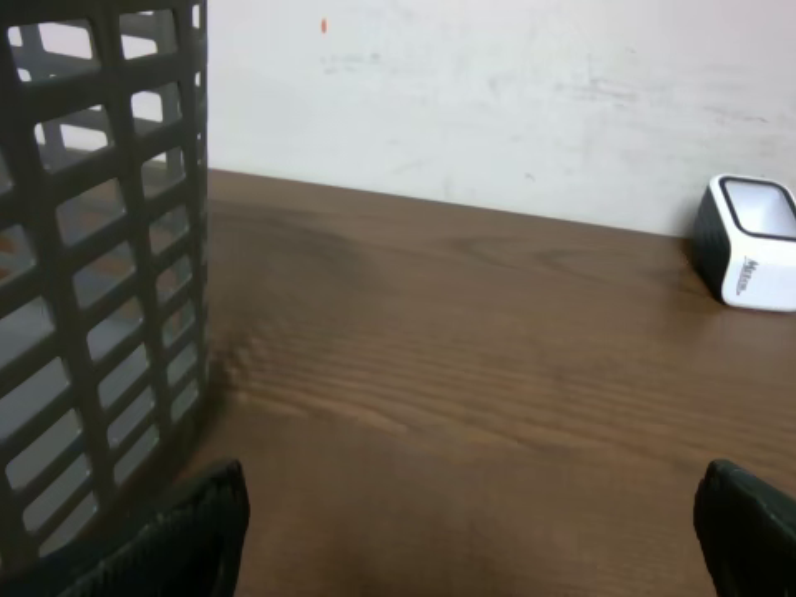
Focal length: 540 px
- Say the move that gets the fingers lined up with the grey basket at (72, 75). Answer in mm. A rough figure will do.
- left: 104 millimetres, up: 63 millimetres
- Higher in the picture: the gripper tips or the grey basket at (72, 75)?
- the grey basket at (72, 75)
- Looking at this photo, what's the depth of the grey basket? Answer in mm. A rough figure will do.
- 141 millimetres
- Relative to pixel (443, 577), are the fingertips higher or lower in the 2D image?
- higher
